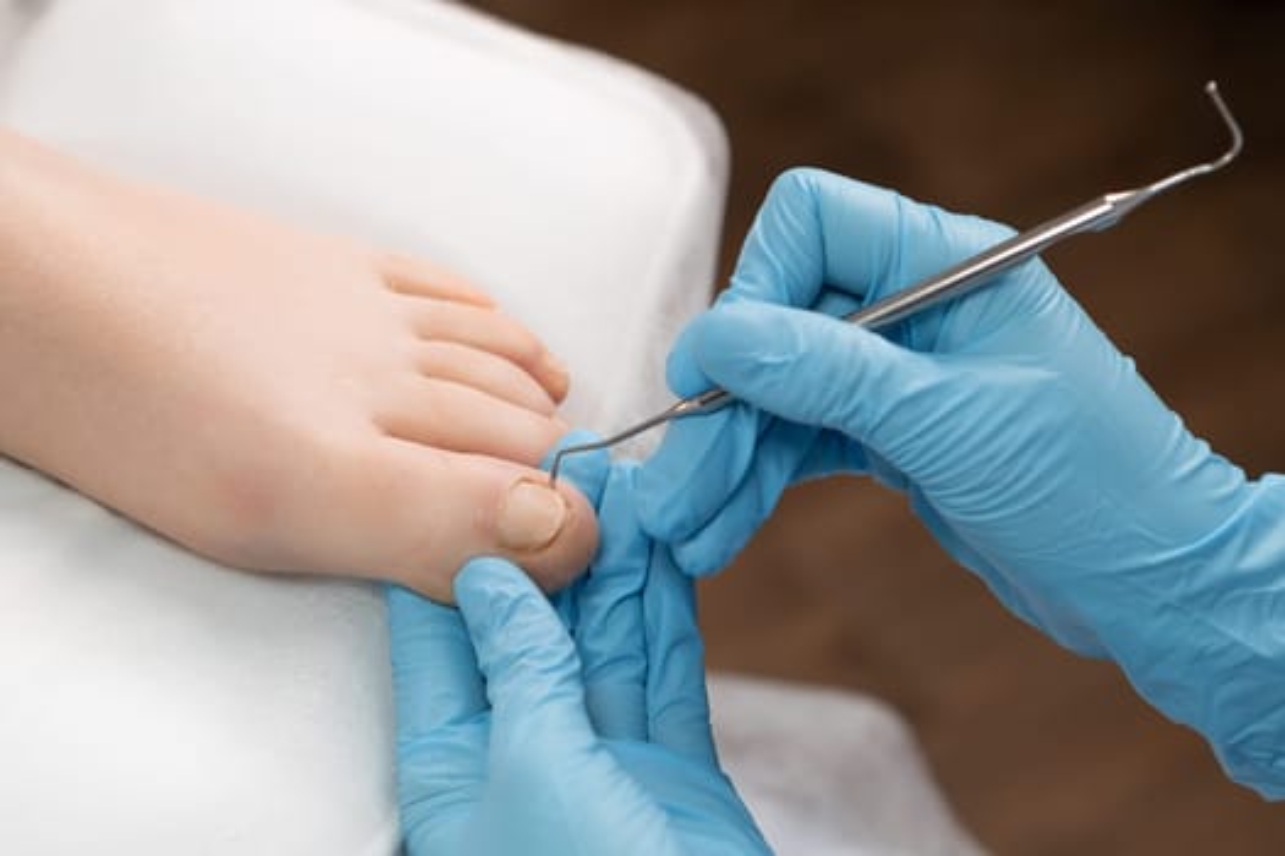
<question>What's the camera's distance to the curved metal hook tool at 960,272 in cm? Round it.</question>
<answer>45 cm</answer>
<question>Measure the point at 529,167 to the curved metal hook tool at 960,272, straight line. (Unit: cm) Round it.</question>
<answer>12 cm</answer>
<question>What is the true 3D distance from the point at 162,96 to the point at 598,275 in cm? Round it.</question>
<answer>11 cm</answer>
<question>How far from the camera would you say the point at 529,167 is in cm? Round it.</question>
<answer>53 cm</answer>
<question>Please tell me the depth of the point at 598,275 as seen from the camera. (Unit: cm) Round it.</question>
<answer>53 cm</answer>
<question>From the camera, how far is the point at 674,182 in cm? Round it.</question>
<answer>55 cm</answer>
